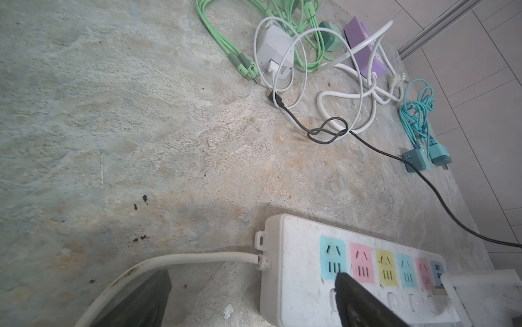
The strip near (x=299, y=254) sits 6.0 inches from the camera.
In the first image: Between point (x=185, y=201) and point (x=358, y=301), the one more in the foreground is point (x=358, y=301).
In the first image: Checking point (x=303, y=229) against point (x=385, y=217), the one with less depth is point (x=303, y=229).
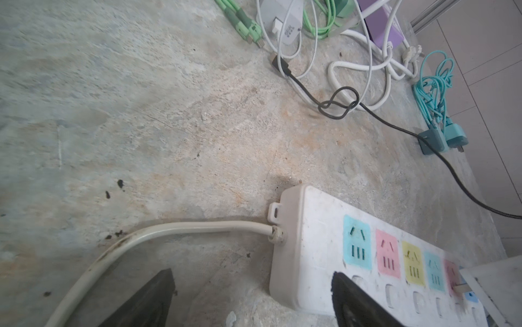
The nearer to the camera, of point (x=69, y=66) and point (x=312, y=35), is point (x=69, y=66).
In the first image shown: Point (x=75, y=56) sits 5.8 inches from the camera.
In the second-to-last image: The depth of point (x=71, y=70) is 5.6 inches.
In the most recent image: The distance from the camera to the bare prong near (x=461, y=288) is 8.2 inches.
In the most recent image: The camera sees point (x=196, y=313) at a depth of 4.3 inches.
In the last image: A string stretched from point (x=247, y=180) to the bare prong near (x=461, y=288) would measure 10.9 inches.
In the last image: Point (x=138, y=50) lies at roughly 5.3 inches from the camera.
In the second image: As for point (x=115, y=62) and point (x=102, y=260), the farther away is point (x=115, y=62).
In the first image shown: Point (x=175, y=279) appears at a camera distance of 5.2 inches.
